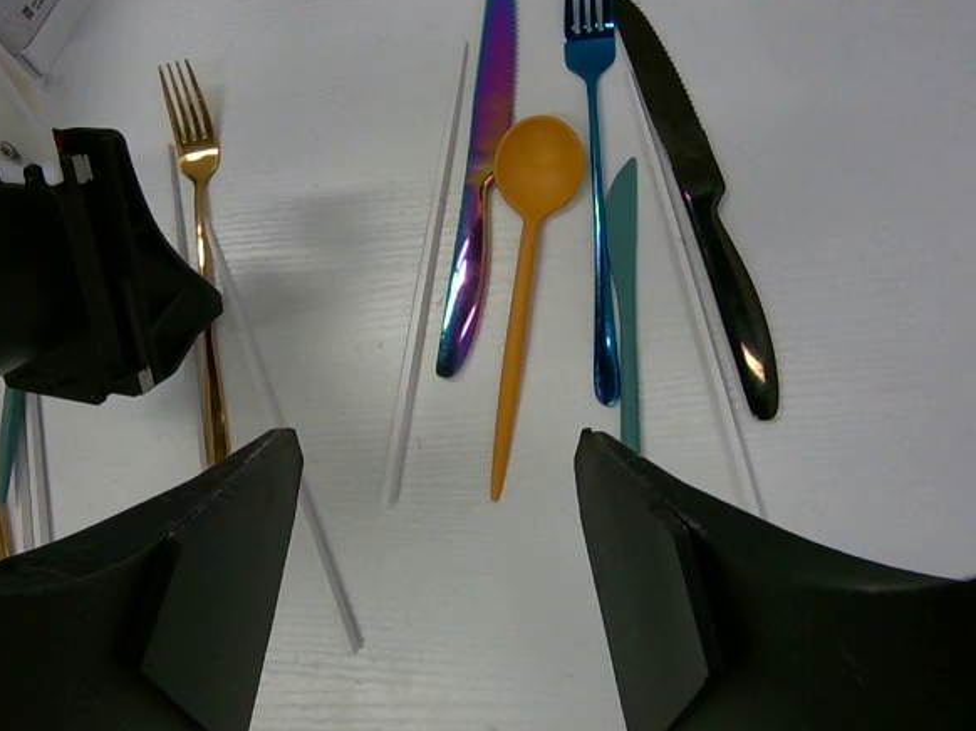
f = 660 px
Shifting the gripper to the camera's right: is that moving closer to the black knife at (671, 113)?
Yes.
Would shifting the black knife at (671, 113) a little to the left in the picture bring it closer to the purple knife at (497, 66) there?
Yes.
